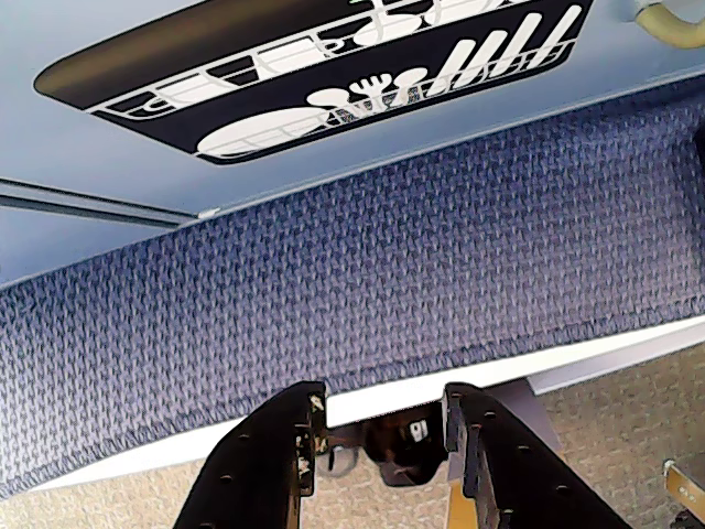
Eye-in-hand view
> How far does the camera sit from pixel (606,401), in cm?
115.9 centimeters
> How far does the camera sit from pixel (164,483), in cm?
117.1 centimeters
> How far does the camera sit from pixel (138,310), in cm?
31.7 centimeters
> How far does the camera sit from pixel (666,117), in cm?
29.2 centimeters
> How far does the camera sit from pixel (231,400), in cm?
31.8 centimeters
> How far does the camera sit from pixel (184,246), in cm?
31.3 centimeters
